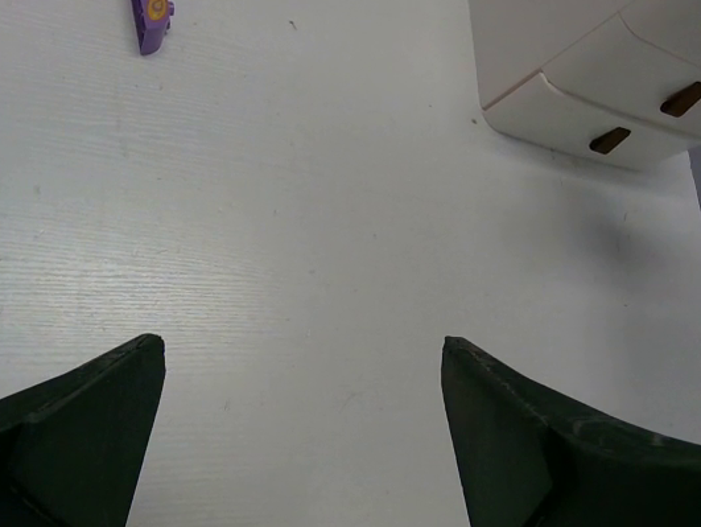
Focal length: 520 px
Input: Please tell me the depth of the spot at pixel x=288, y=49 as seen from the camera. Measure in metres.
Output: 0.454 m
Input: How far is the spot at pixel x=161, y=443 located from the spot at pixel x=619, y=98? Measure in metres.
Output: 0.500 m
Input: Figure out the depth difference between the spot at pixel x=669, y=155 and the closer spot at pixel x=619, y=98
Measure in metres.
Output: 0.116 m
Input: is the spot at pixel x=161, y=443 closer than 0.58 m to the camera
Output: yes
Input: Distance, the spot at pixel x=288, y=49 to the spot at pixel x=577, y=192? Measure in metres.
Output: 0.356 m
Input: From this vantage point, how far off is the spot at pixel x=400, y=190? Measure in metres.
Output: 0.475 m
